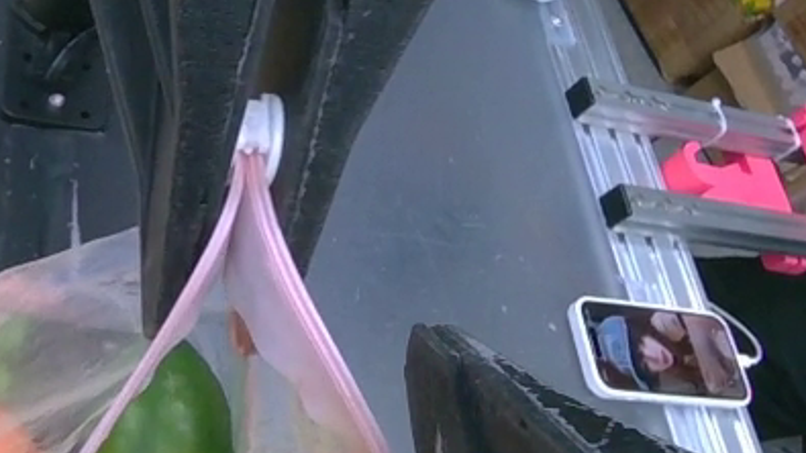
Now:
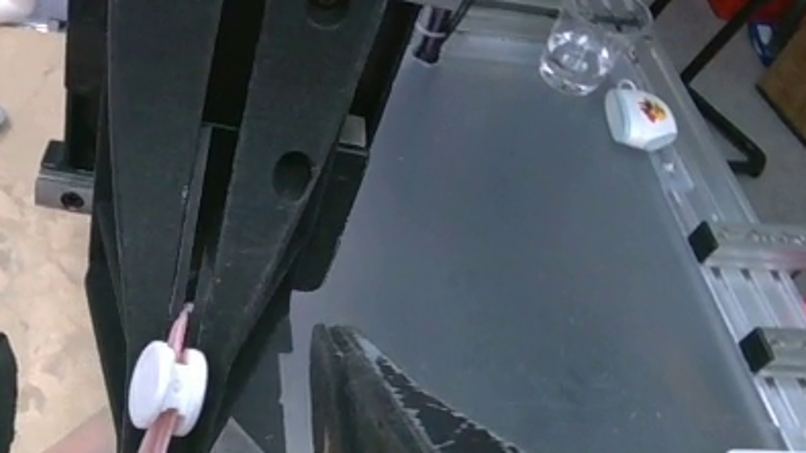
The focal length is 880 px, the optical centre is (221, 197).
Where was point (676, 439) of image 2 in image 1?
[534, 283]
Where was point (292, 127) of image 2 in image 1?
moved
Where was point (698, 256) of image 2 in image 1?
[573, 111]
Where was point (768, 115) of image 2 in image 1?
[614, 5]
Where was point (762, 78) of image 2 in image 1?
out of view
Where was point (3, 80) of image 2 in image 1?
out of view
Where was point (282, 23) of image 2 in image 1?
moved
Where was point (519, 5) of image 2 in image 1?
out of view
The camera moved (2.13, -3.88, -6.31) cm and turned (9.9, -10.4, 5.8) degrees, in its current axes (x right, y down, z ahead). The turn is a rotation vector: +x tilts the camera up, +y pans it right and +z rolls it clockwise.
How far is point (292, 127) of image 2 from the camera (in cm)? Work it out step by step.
In image 1: it moved, so can't triangulate
Estimated depth ≈ 16.5 cm
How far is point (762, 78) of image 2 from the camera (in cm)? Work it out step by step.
In image 1: out of view, so can't triangulate
Estimated depth ≈ 242.9 cm
